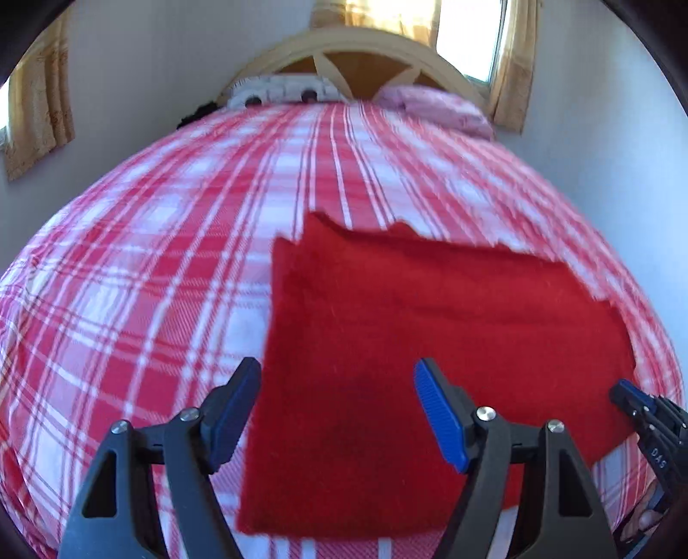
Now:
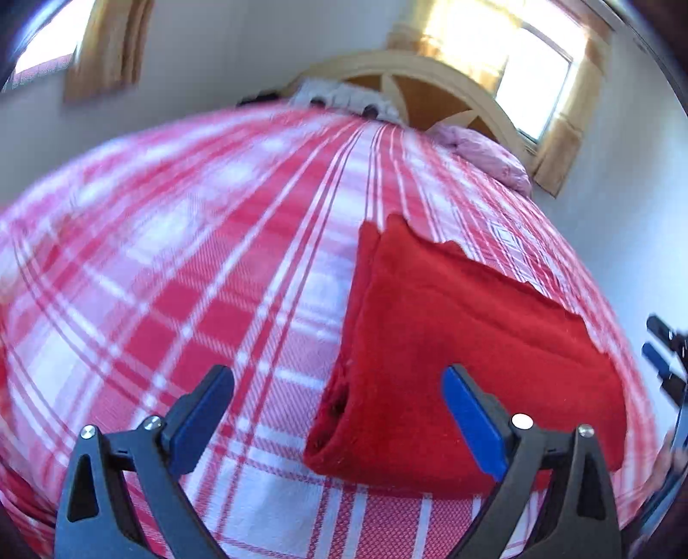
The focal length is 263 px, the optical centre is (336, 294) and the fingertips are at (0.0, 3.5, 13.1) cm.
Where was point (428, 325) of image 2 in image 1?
[359, 349]
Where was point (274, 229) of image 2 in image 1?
[197, 269]
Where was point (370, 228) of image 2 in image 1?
[282, 242]
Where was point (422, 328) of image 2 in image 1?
[350, 356]
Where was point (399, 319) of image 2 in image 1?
[317, 353]
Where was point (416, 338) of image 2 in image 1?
[343, 372]
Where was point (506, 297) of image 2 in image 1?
[467, 271]
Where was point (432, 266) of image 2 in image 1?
[362, 264]
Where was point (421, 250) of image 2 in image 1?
[347, 247]
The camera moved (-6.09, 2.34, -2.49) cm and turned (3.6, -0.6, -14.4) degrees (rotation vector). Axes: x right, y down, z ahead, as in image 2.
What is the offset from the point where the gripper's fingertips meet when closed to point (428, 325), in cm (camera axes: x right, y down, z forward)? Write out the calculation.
Same point in image 1: (359, 349)
Lens distortion: small
With the camera's turn undone = (359, 349) rotated by (-3.6, 0.6, 14.4) degrees = (345, 371)
Disparity in x = 345 − 428 = -83 px
Pixels from centre = 345 − 336 = 9 px
Depth = (focal length × move right − pixels from centre × move ahead) / disparity = (263 × (-6.09) − 9 × (-2.49)) / (-83) = (-1601.67 − (-22.41)) / (-83) = -1579.26 / (-83) = 19.0 cm
Right of the camera ≈ 7.0 cm
Down from the camera ≈ 2.4 cm
From the fingertips = (right, down, depth) − fingertips = (7.0, 2.4, 19.0) − (0.0, 3.5, 13.1) = (7.0, -1.1, 5.9) cm
Between the fingers? no
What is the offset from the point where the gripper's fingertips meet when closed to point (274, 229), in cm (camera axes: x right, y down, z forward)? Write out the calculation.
Same point in image 1: (197, 269)
Lens distortion: too large to triangulate
Depth by eye ≈ 25.0 cm
Right of the camera ≈ -6.1 cm
Down from the camera ≈ -6.3 cm
From the fingertips = (right, down, depth) − fingertips = (-6.1, -6.3, 25.0) − (0.0, 3.5, 13.1) = (-6.1, -9.8, 11.9) cm
Between the fingers? no
